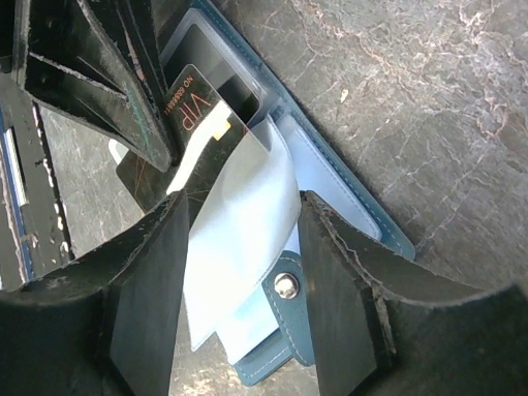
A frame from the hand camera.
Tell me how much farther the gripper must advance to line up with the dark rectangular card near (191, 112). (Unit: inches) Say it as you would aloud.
Two inches.

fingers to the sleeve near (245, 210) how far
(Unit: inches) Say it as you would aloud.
One inch.

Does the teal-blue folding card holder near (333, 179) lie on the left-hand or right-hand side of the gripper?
Right.

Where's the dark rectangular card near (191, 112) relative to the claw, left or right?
Left.

